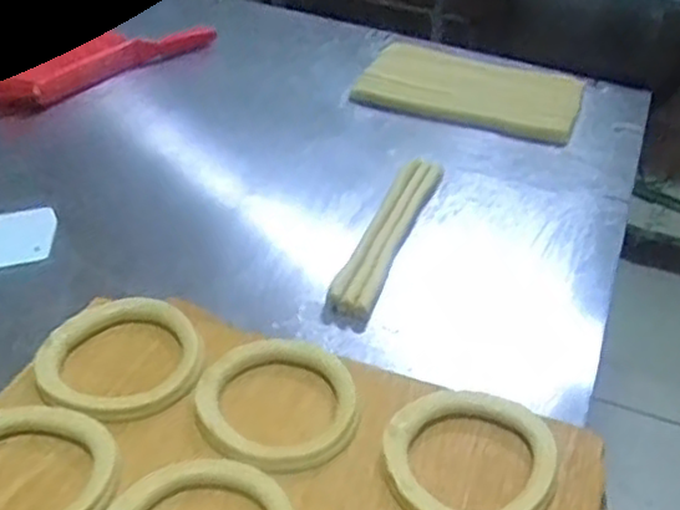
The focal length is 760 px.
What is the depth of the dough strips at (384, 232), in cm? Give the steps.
Opposite edges: (424, 160), (343, 316)
Physical span ≈ 21.4 cm
Span in the image = √((424 − 343)² + (316 − 160)²) = 176 px
Depth = focal length × physical span ÷ span in the image = 760 × 21.4 ÷ 176 = 92.4 cm
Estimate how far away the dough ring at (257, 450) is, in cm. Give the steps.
Opposite edges: (194, 405), (357, 405)
Physical span ≈ 14.5 cm
Span in the image = 357 − 194 = 163 px
Depth = focal length × physical span ÷ span in the image = 760 × 14.5 ÷ 163 = 67.6 cm
